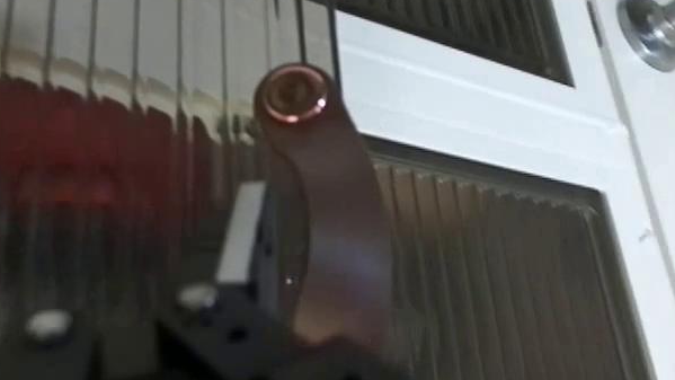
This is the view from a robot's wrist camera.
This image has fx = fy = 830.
### Which is farther from the spot the photo was taken from, the point at (x=571, y=153) or the point at (x=527, y=348)? Answer in a sentence.
Of the point at (x=571, y=153) and the point at (x=527, y=348), the more remote from the camera is the point at (x=571, y=153).

### I want to know how far the point at (x=645, y=358) is from the camera. Answer in a sentence.
The point at (x=645, y=358) appears at a camera distance of 14.6 inches.

### Is the point at (x=550, y=312) or is the point at (x=238, y=301) the farther one from the camera? Answer in a sentence.
In this photo, of the point at (x=550, y=312) and the point at (x=238, y=301), the more distant one is the point at (x=550, y=312).

### How much distance lies between the point at (x=344, y=371) and the point at (x=550, y=312), point to point? Answer in a sentence.
A string stretched from the point at (x=344, y=371) to the point at (x=550, y=312) would measure 11.3 inches.

